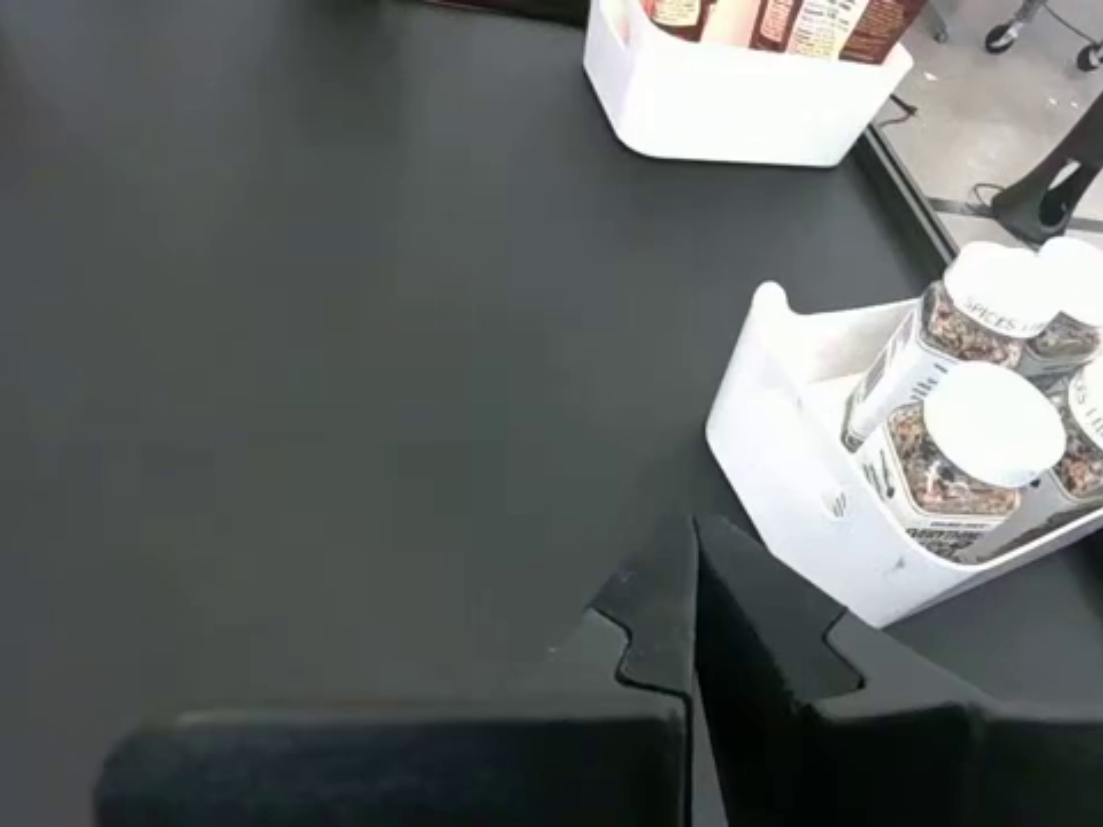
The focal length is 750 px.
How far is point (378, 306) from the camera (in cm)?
35.0
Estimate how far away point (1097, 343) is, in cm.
32.0
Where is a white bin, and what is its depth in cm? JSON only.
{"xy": [706, 102], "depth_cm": 46.1}
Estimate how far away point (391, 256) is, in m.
0.371
